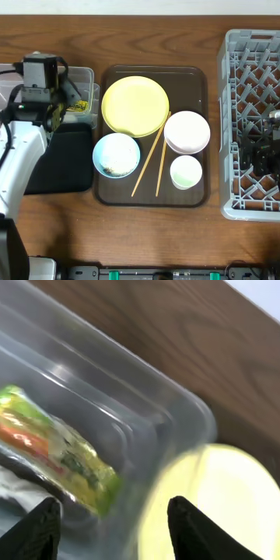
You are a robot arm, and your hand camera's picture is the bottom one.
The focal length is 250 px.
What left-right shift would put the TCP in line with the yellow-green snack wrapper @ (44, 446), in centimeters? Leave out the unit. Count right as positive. -5.7
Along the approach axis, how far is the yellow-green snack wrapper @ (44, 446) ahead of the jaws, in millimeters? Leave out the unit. 113
